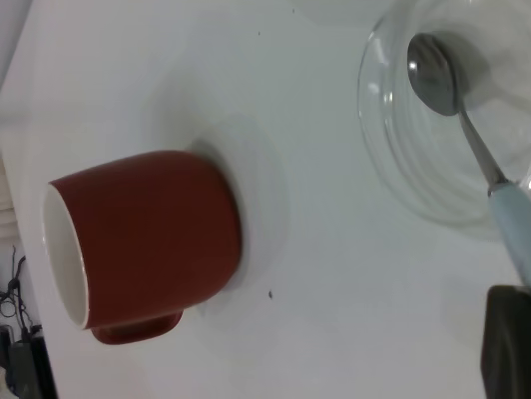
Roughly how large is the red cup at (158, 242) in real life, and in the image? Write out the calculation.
True size: about 11.1 cm
Edges: (53, 271), (238, 221)
Apparent size = sqrt((238 - 53)^2 + (271 - 221)^2) = 192 px
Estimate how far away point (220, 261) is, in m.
0.338
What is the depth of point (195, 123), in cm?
37.3
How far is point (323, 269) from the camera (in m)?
0.291
